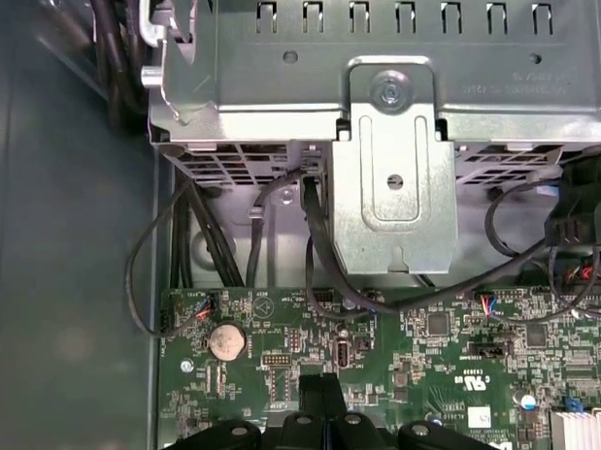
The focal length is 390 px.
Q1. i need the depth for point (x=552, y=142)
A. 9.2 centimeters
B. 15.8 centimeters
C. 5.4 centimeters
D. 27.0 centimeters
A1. B

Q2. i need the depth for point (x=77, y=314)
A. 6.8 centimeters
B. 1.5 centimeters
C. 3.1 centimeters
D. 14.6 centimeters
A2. D

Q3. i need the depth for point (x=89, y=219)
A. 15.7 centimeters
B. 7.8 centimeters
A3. A

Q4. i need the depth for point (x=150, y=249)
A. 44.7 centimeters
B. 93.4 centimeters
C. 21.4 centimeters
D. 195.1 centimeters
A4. C

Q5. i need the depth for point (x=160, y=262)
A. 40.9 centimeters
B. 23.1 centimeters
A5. B

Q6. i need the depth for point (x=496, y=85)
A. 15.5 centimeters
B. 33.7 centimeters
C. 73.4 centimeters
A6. A

